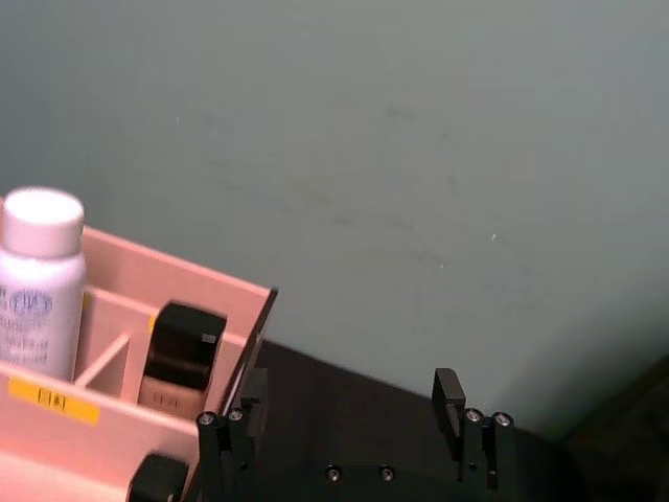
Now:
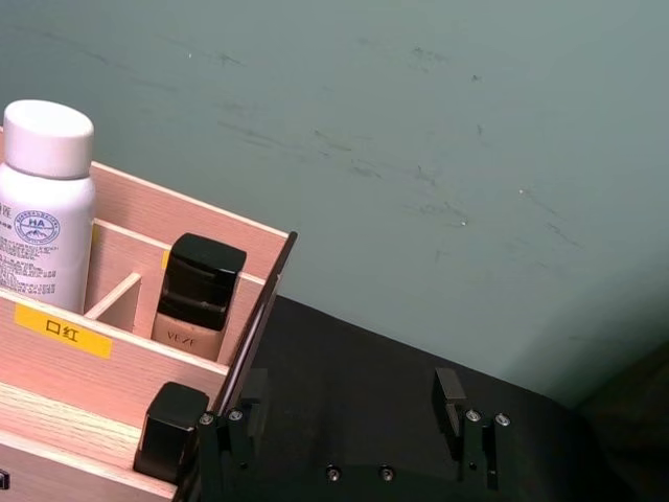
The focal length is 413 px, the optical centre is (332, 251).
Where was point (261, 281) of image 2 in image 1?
[243, 340]
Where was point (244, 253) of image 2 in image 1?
[224, 318]
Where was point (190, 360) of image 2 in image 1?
[173, 424]
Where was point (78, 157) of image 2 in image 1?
[69, 239]
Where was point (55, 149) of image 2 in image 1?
[48, 233]
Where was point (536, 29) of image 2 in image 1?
[495, 90]
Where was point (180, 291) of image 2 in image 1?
[165, 353]
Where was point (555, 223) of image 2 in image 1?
[527, 264]
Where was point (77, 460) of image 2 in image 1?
out of view
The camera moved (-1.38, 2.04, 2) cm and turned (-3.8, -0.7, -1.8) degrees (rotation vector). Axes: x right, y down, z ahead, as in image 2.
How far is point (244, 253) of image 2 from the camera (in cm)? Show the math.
Same point in image 1: (224, 318)
Lens distortion: small
With the camera's turn undone = (224, 318) rotated by (3.8, 0.7, 1.8) degrees = (229, 287)
Disparity in y = 287 - 253 = 34 px
Pixels from centre = 287 - 251 = 36 px
Depth = (focal length * move down - pixels from centre * move ahead) / disparity = (413 * 2.04 - 36 * 2) / 34 = (842.52 - 72) / 34 = 770.52 / 34 = 22.7 cm
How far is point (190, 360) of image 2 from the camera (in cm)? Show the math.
Same point in image 1: (173, 424)
Lens distortion: small
With the camera's turn undone = (173, 424) rotated by (3.8, 0.7, 1.8) degrees = (178, 387)
Disparity in y = 387 - 360 = 27 px
Pixels from centre = 387 - 251 = 136 px
Depth = (focal length * move down - pixels from centre * move ahead) / disparity = (413 * 2.04 - 136 * 2) / 27 = (842.52 - 272) / 27 = 570.52 / 27 = 21.1 cm
